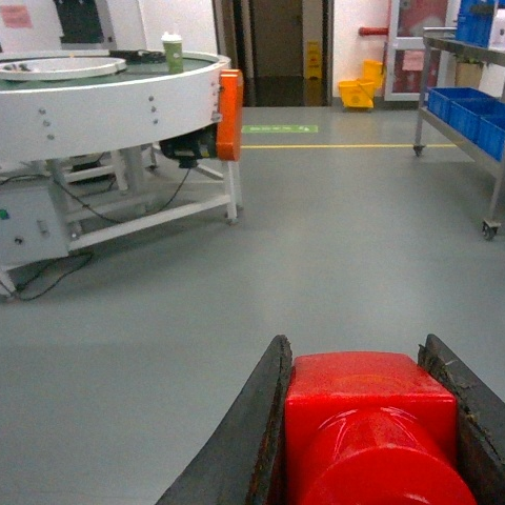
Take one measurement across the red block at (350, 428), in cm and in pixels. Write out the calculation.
Physical size ≈ 2.9 cm
Endpoints: (285, 428), (455, 428)
Apparent size = 455 - 285 = 170 px
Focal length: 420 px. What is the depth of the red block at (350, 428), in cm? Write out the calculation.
Distance from the camera = focal length * physical size / apparent size = 420 * 2.9 / 170 = 7.2 cm
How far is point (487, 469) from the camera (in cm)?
6.3
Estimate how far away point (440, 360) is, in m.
0.08
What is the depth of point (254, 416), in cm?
7.0
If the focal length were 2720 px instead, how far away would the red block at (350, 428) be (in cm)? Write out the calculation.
Distance from the camera = focal length * physical size / apparent size = 2720 * 2.9 / 170 = 46.4 cm
